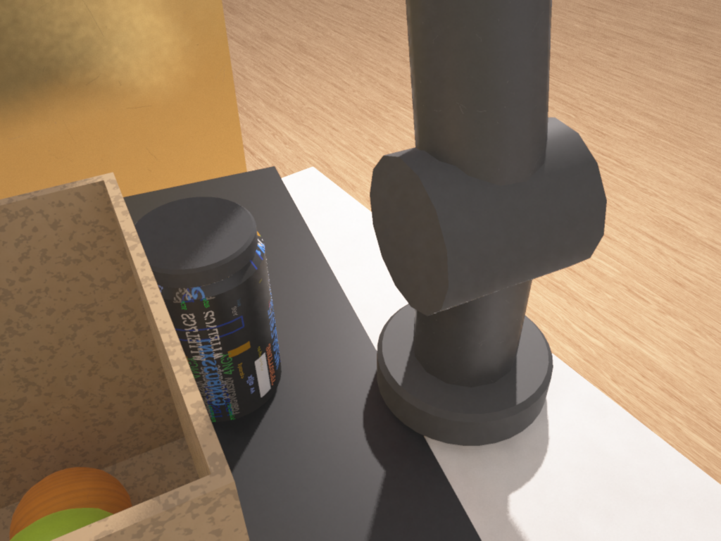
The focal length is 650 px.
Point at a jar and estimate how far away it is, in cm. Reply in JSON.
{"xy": [216, 299], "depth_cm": 40.0}
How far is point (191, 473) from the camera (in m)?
0.44
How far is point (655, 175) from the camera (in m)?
2.28
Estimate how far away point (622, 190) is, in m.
2.21
